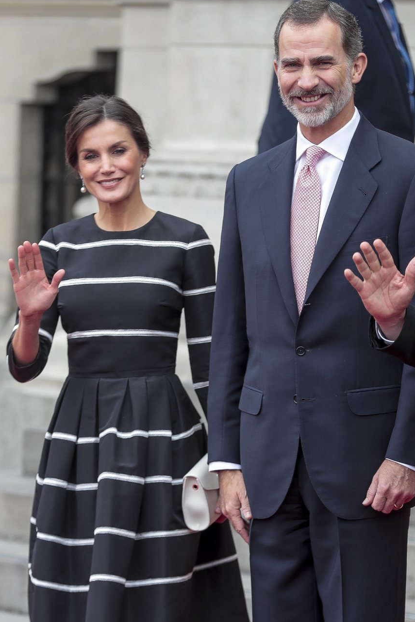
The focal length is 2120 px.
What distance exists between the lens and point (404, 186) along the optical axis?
17.7ft

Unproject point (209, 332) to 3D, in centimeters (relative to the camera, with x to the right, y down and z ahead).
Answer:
(1, 7, 661)

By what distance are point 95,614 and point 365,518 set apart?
1128 mm

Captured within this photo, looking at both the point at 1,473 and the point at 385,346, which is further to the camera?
the point at 1,473

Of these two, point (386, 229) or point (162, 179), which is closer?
point (386, 229)

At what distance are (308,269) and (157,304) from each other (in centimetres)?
108

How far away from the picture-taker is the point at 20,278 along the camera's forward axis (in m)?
6.22

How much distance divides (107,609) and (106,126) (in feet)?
4.96

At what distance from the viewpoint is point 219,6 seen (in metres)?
12.1

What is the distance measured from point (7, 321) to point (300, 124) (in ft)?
35.4

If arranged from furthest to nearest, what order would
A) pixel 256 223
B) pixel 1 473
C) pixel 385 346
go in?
pixel 1 473 → pixel 256 223 → pixel 385 346

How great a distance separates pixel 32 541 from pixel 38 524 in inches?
12.6

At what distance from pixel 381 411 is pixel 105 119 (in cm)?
168

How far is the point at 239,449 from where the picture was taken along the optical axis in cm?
587

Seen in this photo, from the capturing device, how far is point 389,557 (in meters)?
5.41

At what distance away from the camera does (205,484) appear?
6.26 m

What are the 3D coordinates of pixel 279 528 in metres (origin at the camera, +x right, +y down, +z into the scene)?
(0.19, 0.57, 5.55)

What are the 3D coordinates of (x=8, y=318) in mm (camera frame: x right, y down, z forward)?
(-1538, 54, 16379)

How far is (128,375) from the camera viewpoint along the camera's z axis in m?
6.57

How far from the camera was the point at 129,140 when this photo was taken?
668 centimetres

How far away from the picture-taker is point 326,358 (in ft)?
17.8

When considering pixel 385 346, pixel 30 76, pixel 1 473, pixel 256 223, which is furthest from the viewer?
pixel 30 76

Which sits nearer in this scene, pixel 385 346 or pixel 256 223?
pixel 385 346
